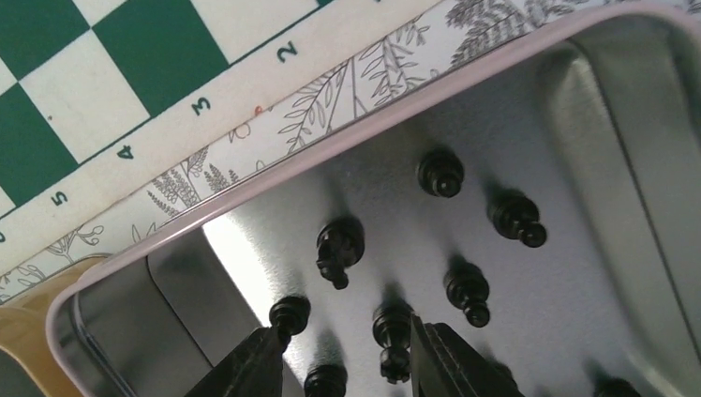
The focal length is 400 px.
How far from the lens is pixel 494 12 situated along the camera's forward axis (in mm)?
132

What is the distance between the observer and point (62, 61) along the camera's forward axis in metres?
0.146

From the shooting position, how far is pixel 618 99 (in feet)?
0.441

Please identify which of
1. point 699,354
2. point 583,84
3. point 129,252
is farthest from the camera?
point 699,354

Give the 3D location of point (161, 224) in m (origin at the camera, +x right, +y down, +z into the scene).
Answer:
(-0.077, 0.011, 0.162)

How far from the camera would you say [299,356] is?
0.169 meters

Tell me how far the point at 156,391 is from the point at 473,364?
123mm

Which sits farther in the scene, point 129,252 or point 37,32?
point 37,32

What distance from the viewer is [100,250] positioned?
168 mm

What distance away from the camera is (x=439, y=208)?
147mm

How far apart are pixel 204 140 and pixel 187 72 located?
0.024 m

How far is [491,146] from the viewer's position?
5.52 inches

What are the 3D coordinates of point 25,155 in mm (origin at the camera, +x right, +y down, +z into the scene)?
(-129, -17, 157)

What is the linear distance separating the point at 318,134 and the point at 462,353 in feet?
0.311

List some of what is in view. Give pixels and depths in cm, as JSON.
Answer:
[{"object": "tin", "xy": [621, 126], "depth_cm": 13.7}, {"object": "board", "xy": [59, 98], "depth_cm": 15.0}]

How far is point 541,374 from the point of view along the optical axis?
16.2cm

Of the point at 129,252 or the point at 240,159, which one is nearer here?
the point at 129,252

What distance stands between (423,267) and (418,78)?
2.72 inches
